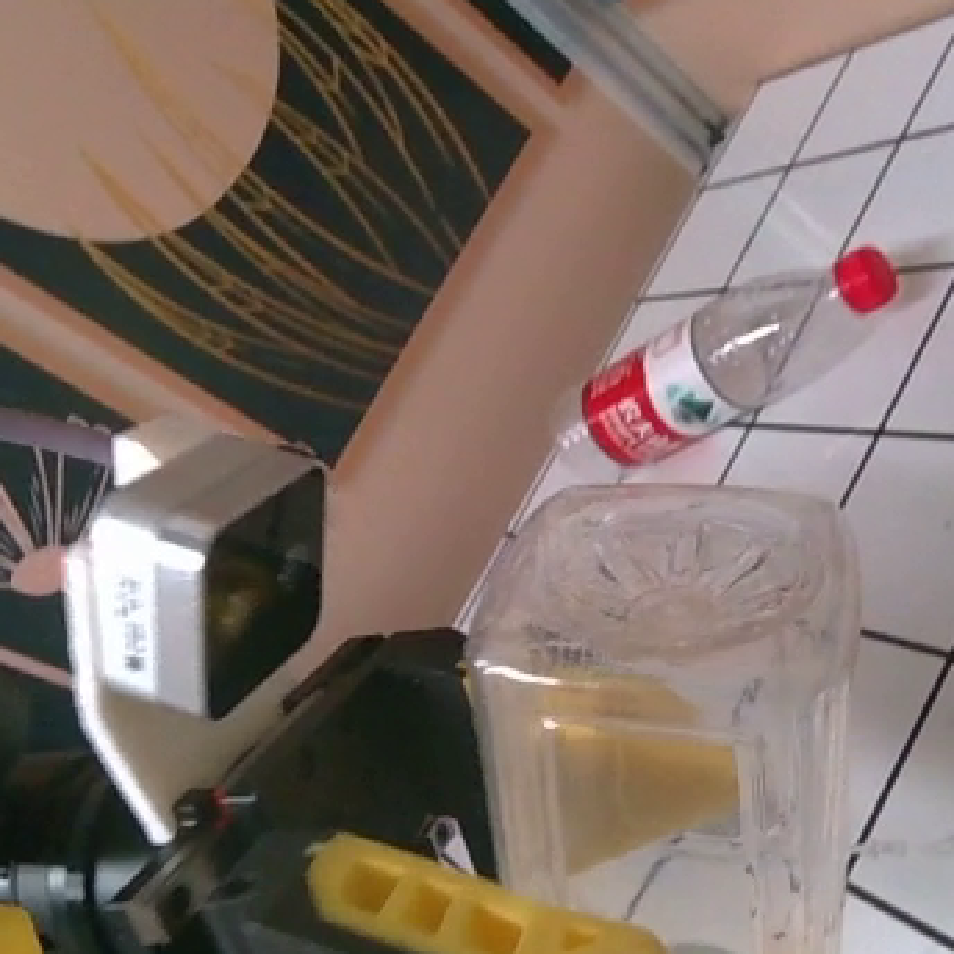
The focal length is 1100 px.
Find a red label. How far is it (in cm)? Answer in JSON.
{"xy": [625, 422], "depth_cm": 63.4}
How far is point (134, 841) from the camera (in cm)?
22.3
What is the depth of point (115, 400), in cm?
72.6
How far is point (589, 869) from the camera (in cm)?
18.7
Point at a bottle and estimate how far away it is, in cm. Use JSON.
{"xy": [772, 334], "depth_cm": 58.4}
